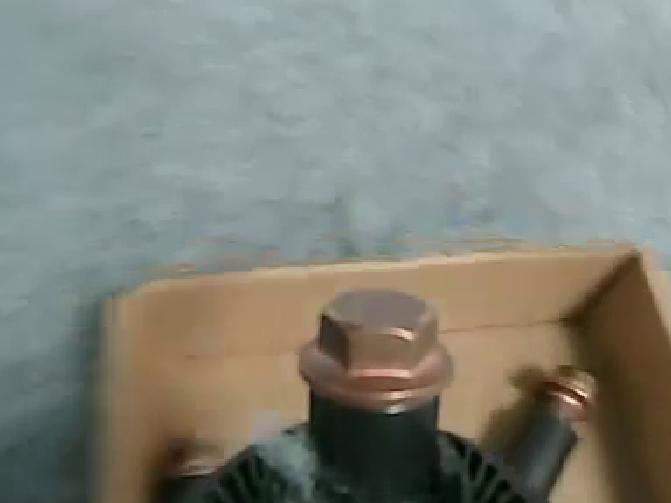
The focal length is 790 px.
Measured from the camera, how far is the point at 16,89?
317mm

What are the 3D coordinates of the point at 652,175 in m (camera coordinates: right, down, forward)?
(0.124, -0.030, 0.300)

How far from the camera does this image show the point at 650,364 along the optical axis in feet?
0.727

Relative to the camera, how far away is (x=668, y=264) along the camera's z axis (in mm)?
275

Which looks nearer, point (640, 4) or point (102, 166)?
point (102, 166)

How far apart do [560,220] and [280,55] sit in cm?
13.4

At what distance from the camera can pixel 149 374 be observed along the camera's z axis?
227 mm

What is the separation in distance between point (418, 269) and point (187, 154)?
0.114m

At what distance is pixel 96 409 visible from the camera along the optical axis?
9.54 inches

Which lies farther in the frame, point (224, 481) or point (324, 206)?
point (324, 206)

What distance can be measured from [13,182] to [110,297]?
0.061 metres

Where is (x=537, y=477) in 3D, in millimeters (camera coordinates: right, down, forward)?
(56, 63, 213)

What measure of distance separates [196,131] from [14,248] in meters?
0.077

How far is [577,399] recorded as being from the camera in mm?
227

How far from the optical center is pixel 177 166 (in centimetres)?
29.7

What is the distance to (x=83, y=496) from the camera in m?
0.227

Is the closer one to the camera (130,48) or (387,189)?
(387,189)

